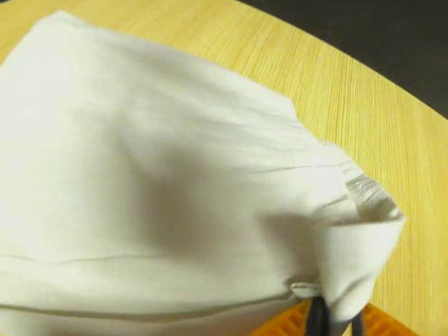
measured distance the spot at <204, 179> to the white trousers at pixel <134, 197>: 4 cm
the white trousers at pixel <134, 197> range from camera: 15 cm
sensor-to-spot at <139, 214> distance: 15 cm
